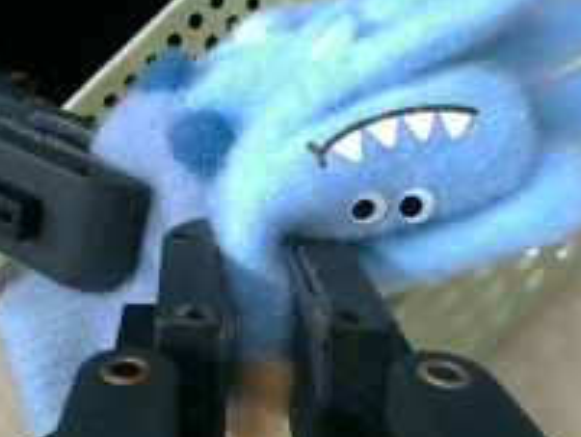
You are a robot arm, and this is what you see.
the spot at 284,212 ↔ the spot at 50,238 distance (centimetres) = 5.4
sensor-to-spot at 284,212 distance (centimetres) = 8.6
the spot at 96,256 vs the spot at 215,276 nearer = spot at 215,276
depth of the spot at 15,290 (centimetres) = 12.5
